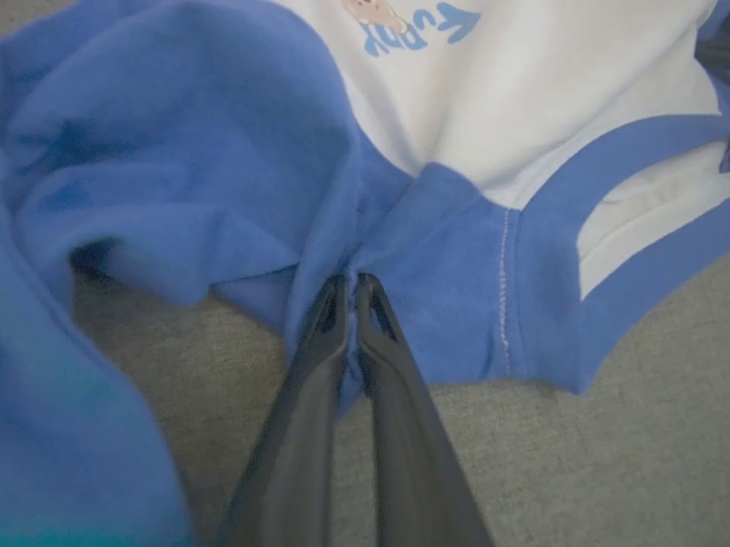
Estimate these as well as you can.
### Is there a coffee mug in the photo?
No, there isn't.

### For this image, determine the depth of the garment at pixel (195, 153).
Roughly 10.6cm.

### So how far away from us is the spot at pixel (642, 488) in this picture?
Roughly 11.9cm.

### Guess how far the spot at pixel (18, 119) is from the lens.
Roughly 8.3cm.

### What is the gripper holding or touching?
The gripper is pinching a fold of blue fabric.

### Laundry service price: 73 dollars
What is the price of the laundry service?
73 dollars

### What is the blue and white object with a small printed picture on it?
It is a piece of clothing that looks like a shirt.

